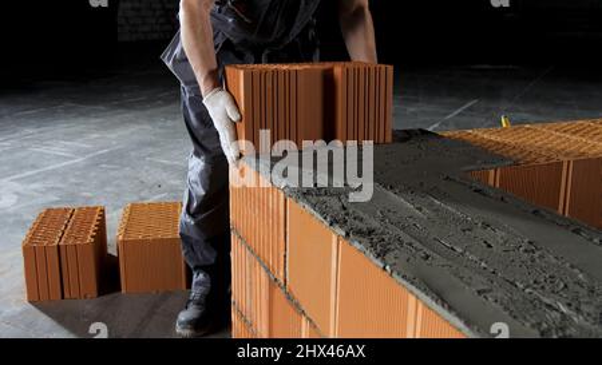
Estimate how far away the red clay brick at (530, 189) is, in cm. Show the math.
Edge pixels: (494, 181), (565, 181)
True span ≈ 27.8 cm
Span in pixels = 565 - 494 = 71 px
Focal length ≈ 640 px
Depth = focal length * true span / span in pixels = 640 * 27.8 / 71 = 250.6 cm
